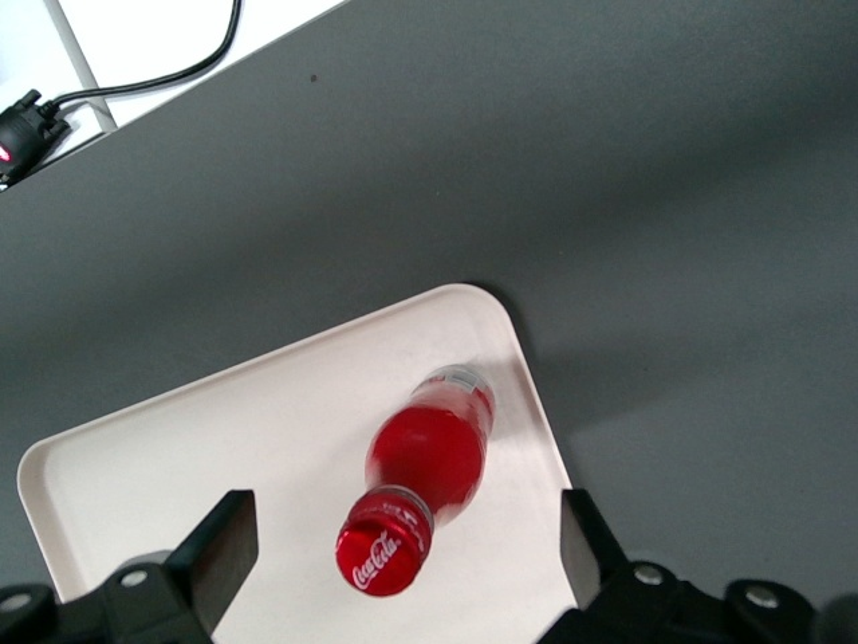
Prompt: How far to go forward till I'm level with the coke bottle at [429, 475]? In centimeters, please.
Response: 4.3

Prompt: How far left or right of the fingertips is the coke bottle at [429, 475]? In centimeters, please. Use signs: + is right.
Response: +0.7

